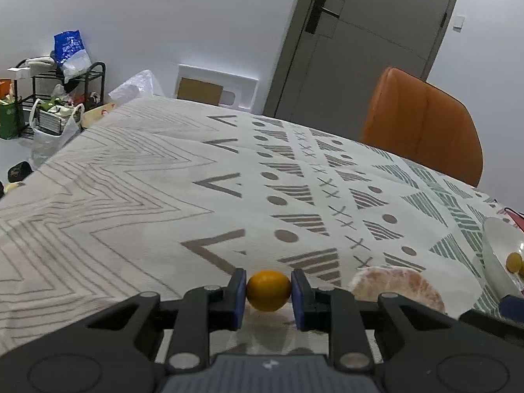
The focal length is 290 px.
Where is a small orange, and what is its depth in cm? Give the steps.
Pixel: (267, 287)
Edge pixels: (266, 312), (270, 270)
Size in pixels = √((270 - 266)² + (312 - 270)²) = 42 px
True size ≈ 2.0 cm
Distance from the camera = focal length · true size / size in pixels = 290 · 2.0 / 42 = 13.8 cm
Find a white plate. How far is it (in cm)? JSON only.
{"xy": [504, 239], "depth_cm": 30.4}
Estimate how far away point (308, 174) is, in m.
0.314
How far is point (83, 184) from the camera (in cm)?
20.0
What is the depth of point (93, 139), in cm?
25.9
